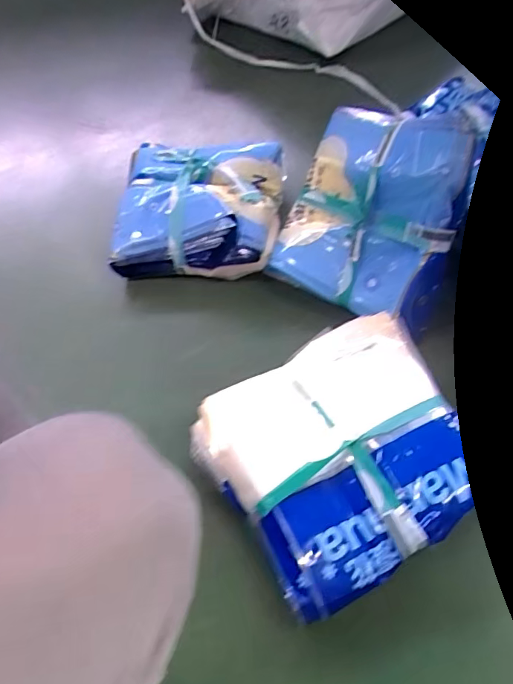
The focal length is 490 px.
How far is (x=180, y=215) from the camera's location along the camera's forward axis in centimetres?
62.1

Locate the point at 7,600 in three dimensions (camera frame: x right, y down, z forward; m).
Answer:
(-0.097, 0.101, 0.193)

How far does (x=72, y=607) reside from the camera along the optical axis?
201mm

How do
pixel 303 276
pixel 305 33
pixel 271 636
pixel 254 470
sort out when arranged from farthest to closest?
pixel 305 33 → pixel 303 276 → pixel 254 470 → pixel 271 636

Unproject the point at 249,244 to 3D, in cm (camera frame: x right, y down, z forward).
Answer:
(-0.9, -11.9, 60.4)

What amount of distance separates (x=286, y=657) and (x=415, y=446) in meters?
0.223

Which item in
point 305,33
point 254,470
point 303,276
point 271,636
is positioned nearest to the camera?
point 271,636

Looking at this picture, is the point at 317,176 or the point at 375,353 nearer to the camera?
the point at 375,353

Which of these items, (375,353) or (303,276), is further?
(303,276)

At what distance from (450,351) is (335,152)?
0.279 m

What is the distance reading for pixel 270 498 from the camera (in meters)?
0.460

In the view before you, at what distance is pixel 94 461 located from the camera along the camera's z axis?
224 millimetres

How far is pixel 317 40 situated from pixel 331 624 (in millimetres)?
912

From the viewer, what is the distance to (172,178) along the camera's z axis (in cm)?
66.2

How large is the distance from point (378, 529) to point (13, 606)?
33.3cm

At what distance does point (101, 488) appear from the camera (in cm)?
21.9

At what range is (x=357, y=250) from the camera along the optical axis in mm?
568

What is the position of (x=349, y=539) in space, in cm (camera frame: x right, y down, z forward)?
(8.4, 17.8, 44.6)

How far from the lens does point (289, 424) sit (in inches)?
20.53

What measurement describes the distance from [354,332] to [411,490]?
170 mm

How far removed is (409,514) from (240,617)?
0.182m

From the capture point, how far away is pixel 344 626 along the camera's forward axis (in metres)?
0.453

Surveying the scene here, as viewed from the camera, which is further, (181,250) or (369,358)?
(181,250)
